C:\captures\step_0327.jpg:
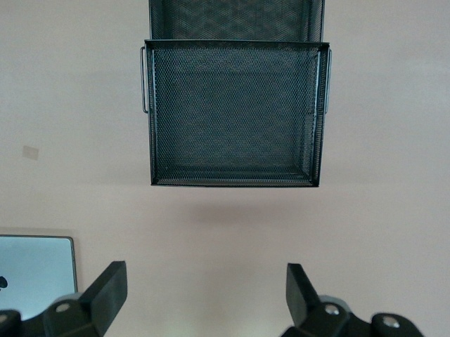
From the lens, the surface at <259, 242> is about 0.58 meters away.
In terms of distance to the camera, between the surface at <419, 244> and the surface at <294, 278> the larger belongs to the surface at <419, 244>.
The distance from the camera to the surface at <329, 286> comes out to 0.60 meters.
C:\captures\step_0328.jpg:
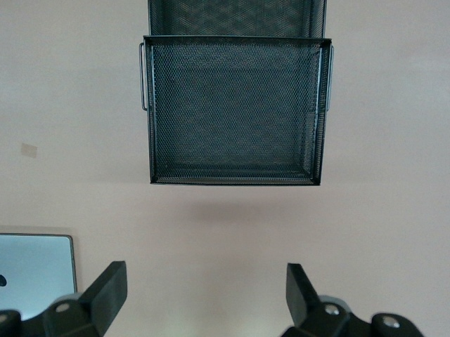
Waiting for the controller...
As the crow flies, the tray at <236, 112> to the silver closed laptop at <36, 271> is 0.54 meters.
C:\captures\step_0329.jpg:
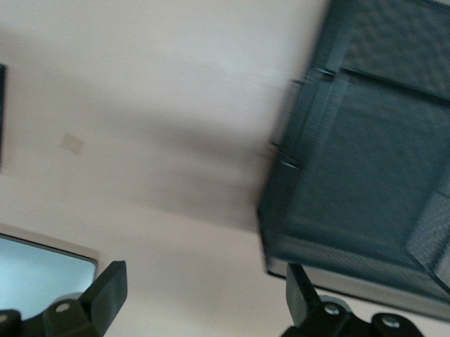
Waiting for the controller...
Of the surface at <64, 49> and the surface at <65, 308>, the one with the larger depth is the surface at <64, 49>.
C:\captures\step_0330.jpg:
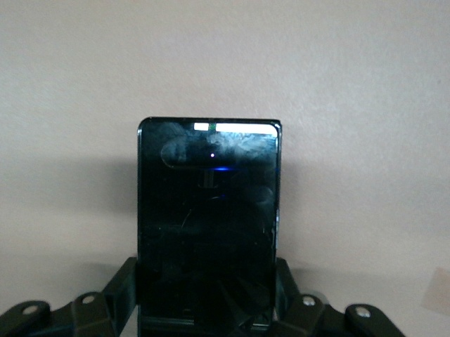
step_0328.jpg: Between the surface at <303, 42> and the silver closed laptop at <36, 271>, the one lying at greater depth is the silver closed laptop at <36, 271>.
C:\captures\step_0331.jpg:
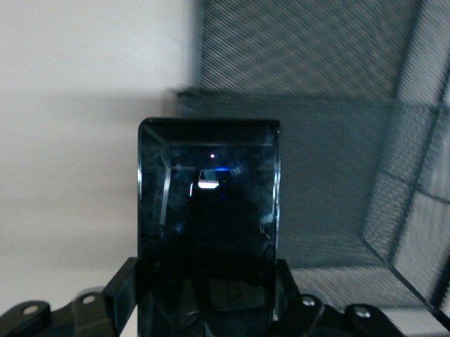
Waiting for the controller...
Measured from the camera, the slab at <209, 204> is 0.13 meters away.
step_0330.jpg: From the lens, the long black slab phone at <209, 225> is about 0.13 meters away.
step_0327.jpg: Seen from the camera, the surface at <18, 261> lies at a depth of 0.57 meters.
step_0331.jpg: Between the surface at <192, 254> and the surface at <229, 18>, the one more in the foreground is the surface at <192, 254>.
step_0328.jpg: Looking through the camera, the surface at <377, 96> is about 0.52 meters away.
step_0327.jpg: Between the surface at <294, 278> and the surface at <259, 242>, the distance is 0.46 meters.
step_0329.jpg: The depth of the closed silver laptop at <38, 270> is 0.43 meters.
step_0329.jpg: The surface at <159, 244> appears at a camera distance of 0.43 meters.
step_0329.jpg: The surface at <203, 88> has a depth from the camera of 0.37 meters.
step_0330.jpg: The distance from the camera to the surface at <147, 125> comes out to 0.13 meters.
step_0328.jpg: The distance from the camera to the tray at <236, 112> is 0.52 meters.
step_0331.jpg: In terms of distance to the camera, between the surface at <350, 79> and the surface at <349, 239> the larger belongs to the surface at <349, 239>.
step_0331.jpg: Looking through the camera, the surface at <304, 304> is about 0.11 meters away.
